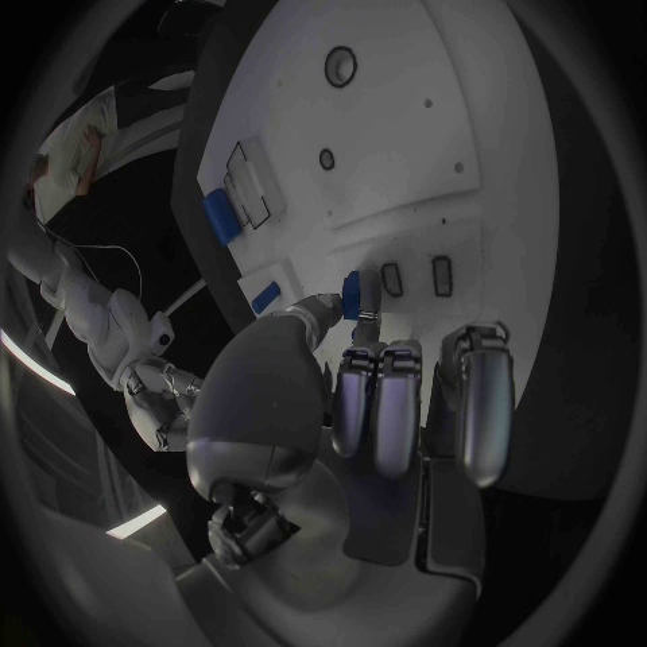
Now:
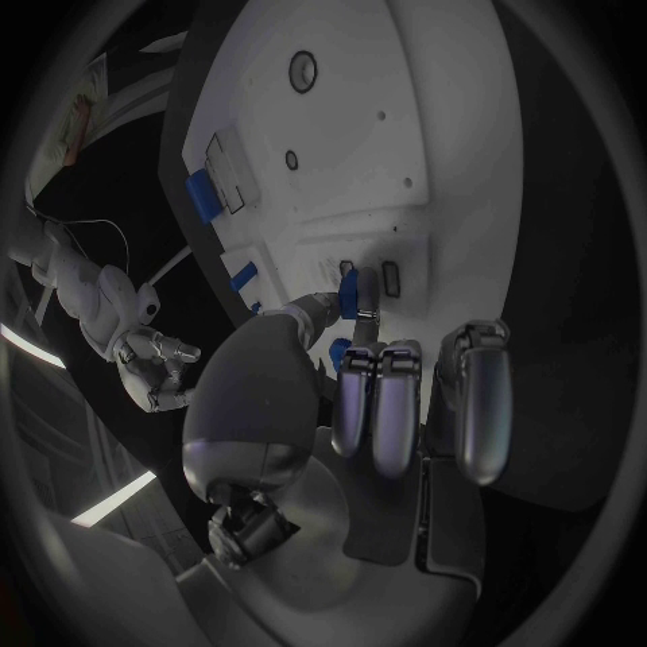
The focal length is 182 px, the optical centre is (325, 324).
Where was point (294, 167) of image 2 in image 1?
[330, 167]
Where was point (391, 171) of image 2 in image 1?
[440, 158]
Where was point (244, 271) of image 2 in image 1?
[265, 293]
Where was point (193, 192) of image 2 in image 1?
[211, 210]
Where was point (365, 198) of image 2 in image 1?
[413, 190]
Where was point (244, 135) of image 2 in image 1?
[268, 144]
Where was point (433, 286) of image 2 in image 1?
[484, 280]
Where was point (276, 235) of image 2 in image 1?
[304, 248]
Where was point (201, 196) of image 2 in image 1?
[219, 214]
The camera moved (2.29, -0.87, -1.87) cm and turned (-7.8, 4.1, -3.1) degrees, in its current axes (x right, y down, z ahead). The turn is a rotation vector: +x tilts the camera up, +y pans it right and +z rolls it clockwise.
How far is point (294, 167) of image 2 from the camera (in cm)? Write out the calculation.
Same point in image 1: (330, 167)
Lens distortion: too large to triangulate
Depth ≈ 11.3 cm
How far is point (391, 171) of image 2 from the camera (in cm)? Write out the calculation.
Same point in image 1: (440, 158)
Lens distortion: too large to triangulate
Depth ≈ 8.0 cm
